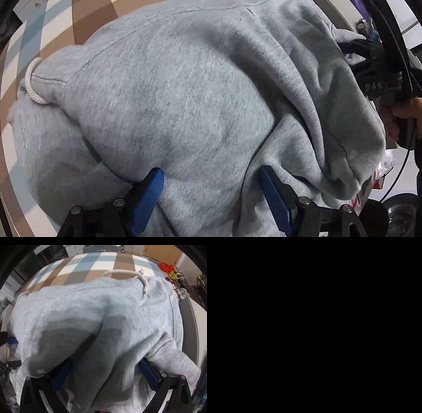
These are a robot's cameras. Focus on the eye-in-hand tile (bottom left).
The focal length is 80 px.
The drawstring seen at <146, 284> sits 3.9 inches from the camera.
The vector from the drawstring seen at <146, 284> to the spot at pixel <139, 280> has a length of 0.6 inches.
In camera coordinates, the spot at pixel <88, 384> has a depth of 3.3 inches.
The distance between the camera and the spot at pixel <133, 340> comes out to 3.5 inches.
